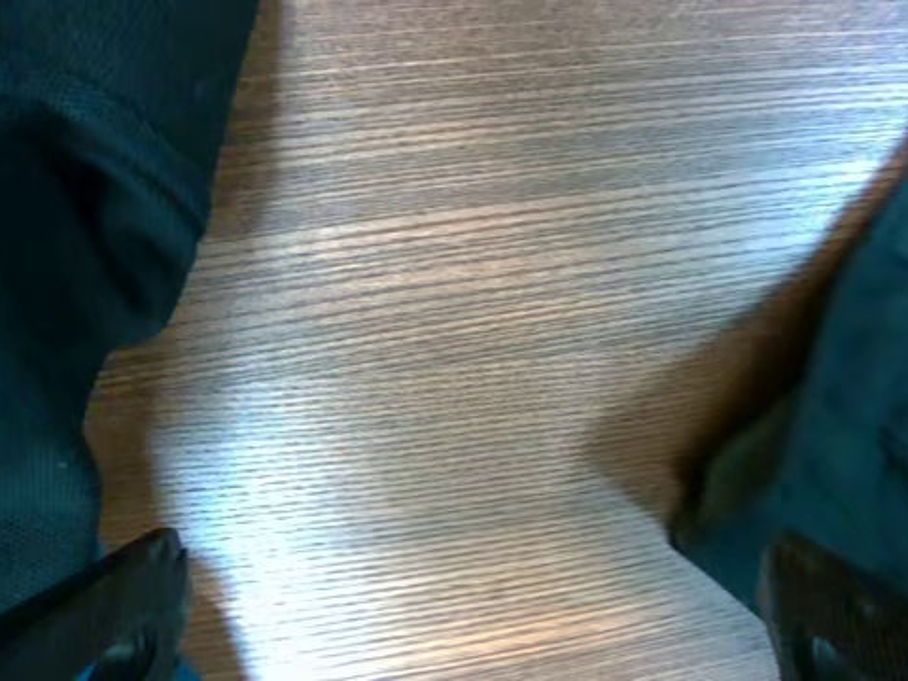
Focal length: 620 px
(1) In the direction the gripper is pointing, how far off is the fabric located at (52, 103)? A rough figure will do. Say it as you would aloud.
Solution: Three centimetres.
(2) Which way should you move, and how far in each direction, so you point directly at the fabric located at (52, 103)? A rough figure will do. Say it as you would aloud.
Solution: Left: six centimetres and up: six centimetres.
